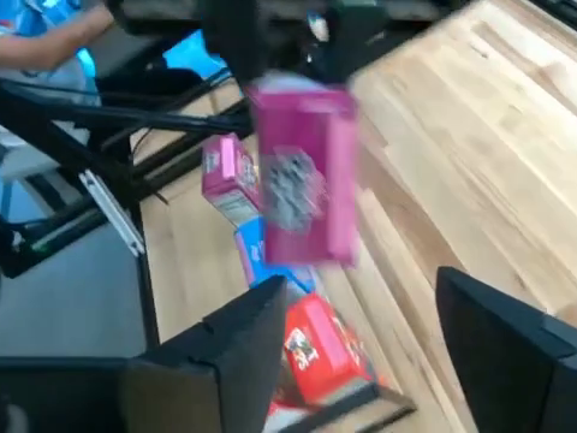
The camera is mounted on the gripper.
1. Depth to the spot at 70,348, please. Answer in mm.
1771
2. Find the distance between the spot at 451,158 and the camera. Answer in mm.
505
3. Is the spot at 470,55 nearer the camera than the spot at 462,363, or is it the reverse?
spot at 462,363
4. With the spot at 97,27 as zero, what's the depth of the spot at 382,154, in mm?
-402
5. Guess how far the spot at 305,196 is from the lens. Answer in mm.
155
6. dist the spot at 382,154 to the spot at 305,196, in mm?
428
